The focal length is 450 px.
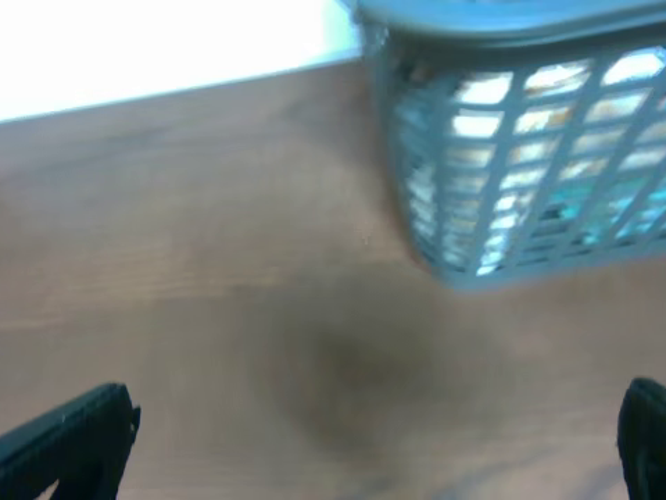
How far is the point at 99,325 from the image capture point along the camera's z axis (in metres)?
0.436

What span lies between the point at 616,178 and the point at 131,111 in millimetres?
596

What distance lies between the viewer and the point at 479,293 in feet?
1.322

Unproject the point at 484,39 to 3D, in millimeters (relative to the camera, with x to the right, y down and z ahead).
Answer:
(58, -80, 169)

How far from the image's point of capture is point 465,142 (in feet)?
0.759

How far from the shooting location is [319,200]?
49.0 centimetres

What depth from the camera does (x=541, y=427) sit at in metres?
0.333

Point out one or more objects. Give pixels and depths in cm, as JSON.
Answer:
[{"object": "container", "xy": [565, 209], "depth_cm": 29.9}]

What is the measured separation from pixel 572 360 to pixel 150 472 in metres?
0.347

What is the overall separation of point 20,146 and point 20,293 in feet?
0.843

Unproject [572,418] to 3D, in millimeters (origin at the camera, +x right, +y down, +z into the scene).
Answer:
(181, 128, 333)

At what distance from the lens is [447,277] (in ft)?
1.279

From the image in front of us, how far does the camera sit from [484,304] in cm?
39.6

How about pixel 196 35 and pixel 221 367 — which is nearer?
pixel 221 367

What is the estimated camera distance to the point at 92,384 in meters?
0.402

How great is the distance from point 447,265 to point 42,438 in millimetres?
322

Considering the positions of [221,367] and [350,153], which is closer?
[221,367]
